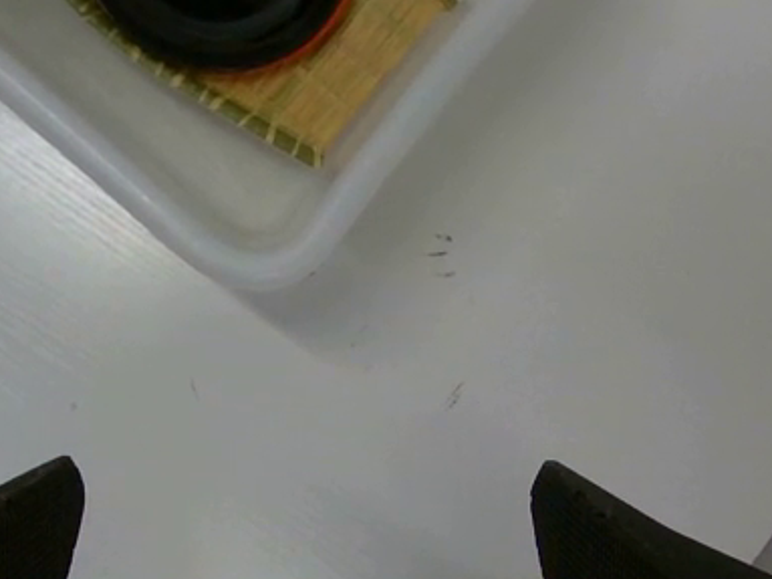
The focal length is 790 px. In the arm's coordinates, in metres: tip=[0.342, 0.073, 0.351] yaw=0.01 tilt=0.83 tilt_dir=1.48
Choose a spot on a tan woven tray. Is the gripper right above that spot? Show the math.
Tan woven tray: at (299, 105)
Where the gripper would land: (270, 377)
Error right in the image ~ 0.017 m
Error up in the image ~ 0.156 m
Image right, in the arm's axes = (cos(yaw), sin(yaw)) = (cos(0.01), sin(0.01)) = (1.000, 0.010)
Image up, in the arm's axes = (-sin(yaw), cos(yaw)) = (-0.010, 1.000)
Move = error right * image right + error up * image up = 0.017 * (1.000, 0.010) + 0.156 * (-0.010, 1.000) = (0.015, 0.156) m
Target = tip + move = (0.342, 0.073) + (0.015, 0.156) = (0.357, 0.229) m
Length of the move = sqrt(0.015**2 + 0.156**2) = 0.157 m
Lined up (within 0.02 m)? 0.157 >= 0.02, so no
